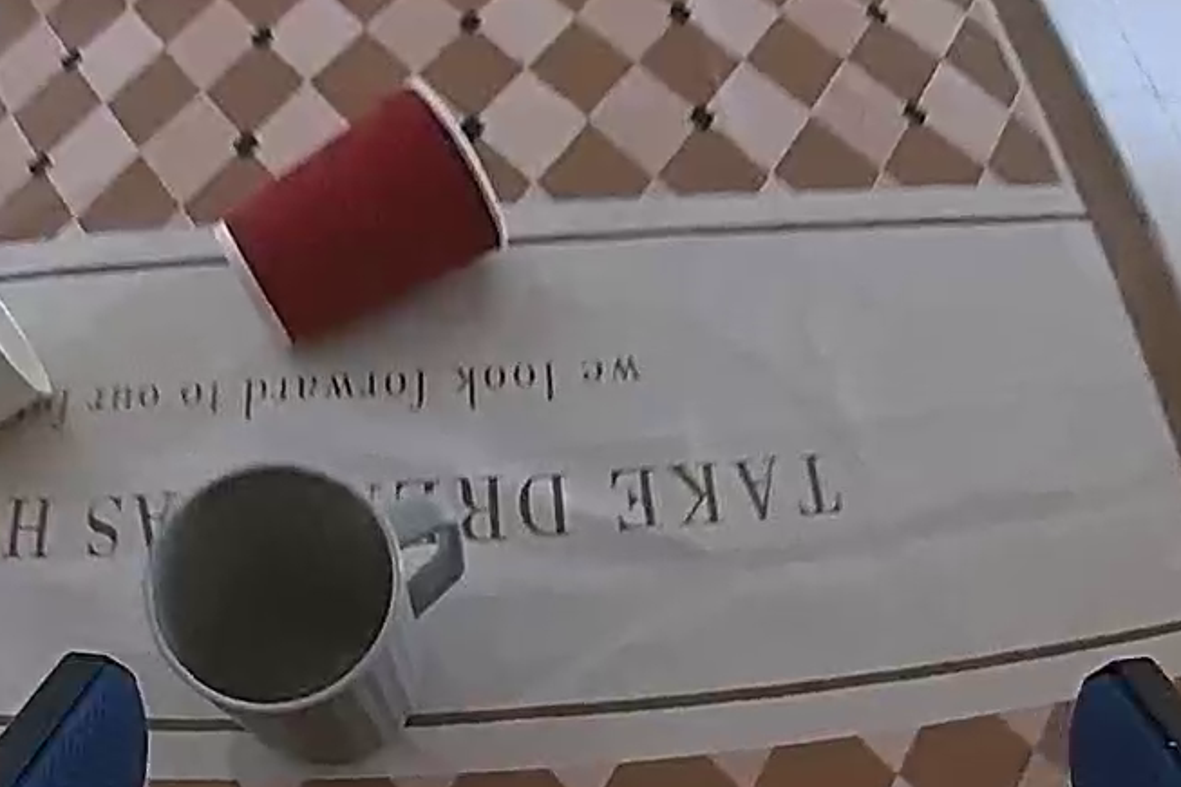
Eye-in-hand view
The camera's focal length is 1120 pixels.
**Question:** Would you need to subtract from the red paper cup's x-coordinate to reach the centre's x?
a: yes
b: no
**Answer:** b

**Question:** If the hand sits mid-frame, which side of it, right or left, has less room to spare because of the red paper cup?
a: left
b: right
**Answer:** a

